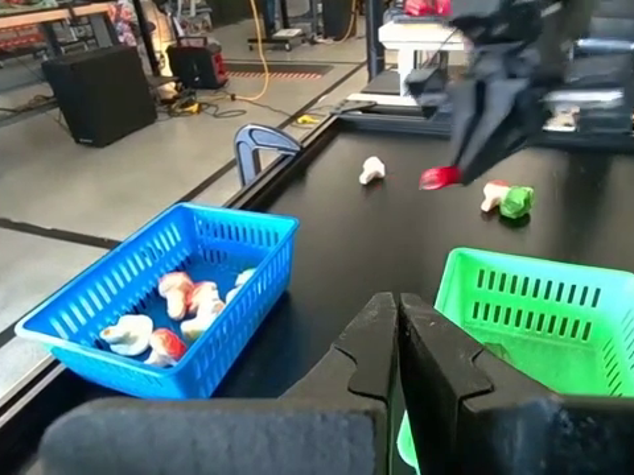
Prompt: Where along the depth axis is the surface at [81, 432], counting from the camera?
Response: Somewhere near 0.036 m.

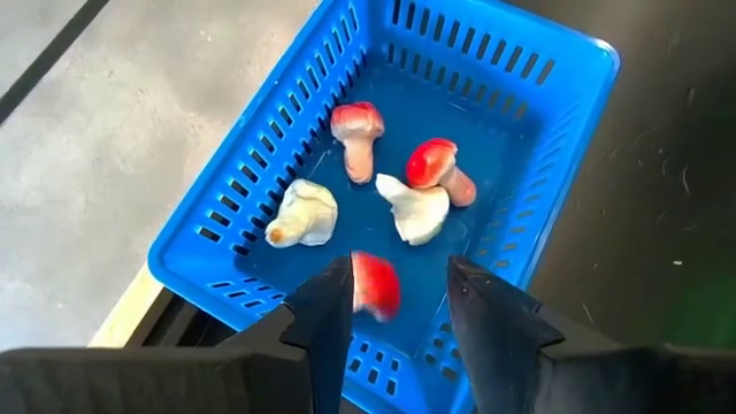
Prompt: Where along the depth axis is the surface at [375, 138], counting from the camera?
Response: Somewhere near 0.180 m.

